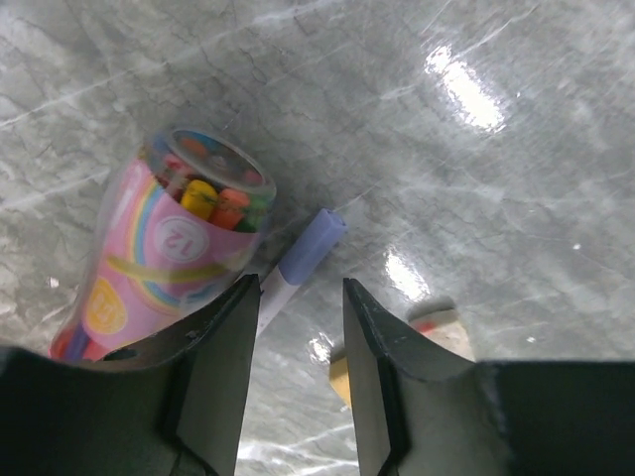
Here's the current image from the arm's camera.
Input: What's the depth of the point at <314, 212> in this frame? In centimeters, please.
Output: It's 15.1 centimeters away.
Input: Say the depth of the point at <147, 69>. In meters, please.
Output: Depth: 0.136 meters.
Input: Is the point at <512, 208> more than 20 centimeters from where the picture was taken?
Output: No
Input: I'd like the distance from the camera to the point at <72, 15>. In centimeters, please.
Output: The depth is 13.1 centimeters.
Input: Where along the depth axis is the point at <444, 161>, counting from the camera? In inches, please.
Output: I'd estimate 5.6 inches.
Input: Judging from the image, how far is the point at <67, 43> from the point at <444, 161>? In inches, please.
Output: About 5.5 inches apart.
